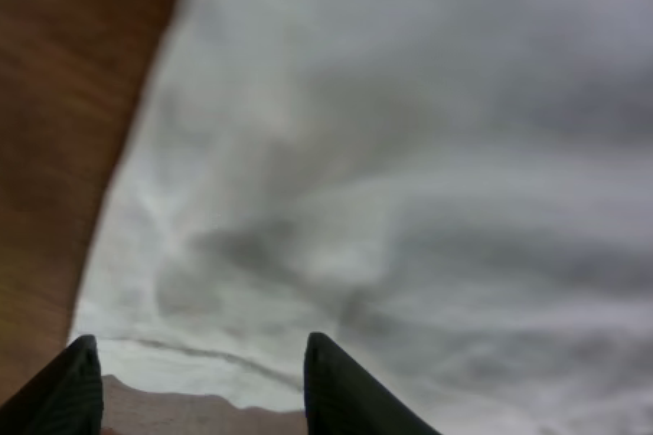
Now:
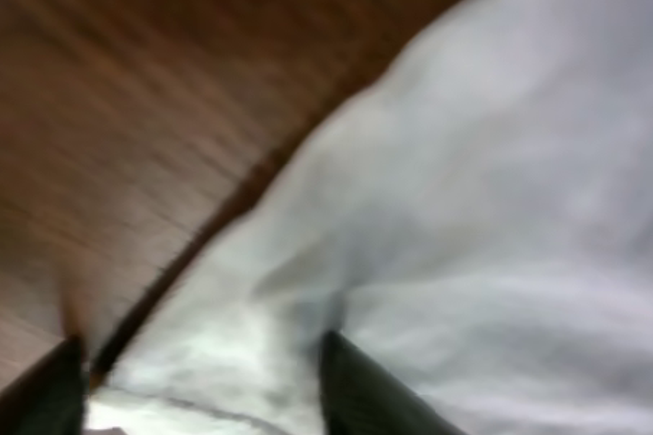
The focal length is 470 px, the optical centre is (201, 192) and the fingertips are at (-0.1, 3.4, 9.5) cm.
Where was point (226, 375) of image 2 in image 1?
[181, 312]
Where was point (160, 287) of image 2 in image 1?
[86, 234]
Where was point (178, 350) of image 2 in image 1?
[129, 294]
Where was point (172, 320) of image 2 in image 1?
[105, 263]
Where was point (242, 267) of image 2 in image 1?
[147, 205]
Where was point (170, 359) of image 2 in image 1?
[125, 303]
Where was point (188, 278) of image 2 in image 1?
[102, 222]
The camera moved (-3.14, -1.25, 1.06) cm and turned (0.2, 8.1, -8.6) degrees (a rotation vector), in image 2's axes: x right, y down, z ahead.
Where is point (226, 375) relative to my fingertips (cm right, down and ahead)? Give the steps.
In image 1: (181, 312)
Lens distortion: small
Without the rotation = (181, 312) rotated by (-0.2, -8.1, 8.6) degrees = (95, 307)
Shift in x = 95 − 226 = -131 px
Pixels from centre = 95 − 201 = -106 px
Depth = (focal length × move right − pixels from centre × move ahead) ÷ shift = (470 × (-3.14) − (-106) × 1.06) ÷ (-131) = (-1475.8 − (-112.36)) ÷ (-131) = -1363.44 ÷ (-131) = 10.4 cm
Right of the camera = (x − centre x) × depth ÷ focal length = (226 − 201) × 10.4 ÷ 470 = 0.6 cm
Down from the camera = (y − centre y) × depth ÷ focal length = (375 − 192) × 10.4 ÷ 470 = 4.0 cm
Offset = (right, down, depth) − fingertips = (0.6, 4.0, 10.4) − (-0.1, 3.4, 9.5) = (0.7, 0.6, 0.9) cm
If I closed now, would that point be between the fingertips? maybe
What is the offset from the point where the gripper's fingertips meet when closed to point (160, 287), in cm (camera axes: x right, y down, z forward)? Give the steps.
In image 1: (86, 234)
Lens distortion: small
Without the rotation = (86, 234) rotated by (-0.2, -8.1, 8.6) degrees = (7, 214)
Shift in x = 7 − 160 = -153 px
Pixels from centre = 7 − 201 = -194 px
Depth = (focal length × move right − pixels from centre × move ahead) ÷ shift = (470 × (-3.14) − (-194) × 1.06) ÷ (-153) = (-1475.8 − (-205.64)) ÷ (-153) = -1270.16 ÷ (-153) = 8.3 cm
Right of the camera = (x − centre x) × depth ÷ focal length = (160 − 201) × 8.3 ÷ 470 = -0.7 cm
Down from the camera = (y − centre y) × depth ÷ focal length = (287 − 192) × 8.3 ÷ 470 = 1.7 cm
Offset = (right, down, depth) − fingertips = (-0.7, 1.7, 8.3) − (-0.1, 3.4, 9.5) = (-0.6, -1.7, -1.2) cm
If I closed now, would that point be between the fingertips? no
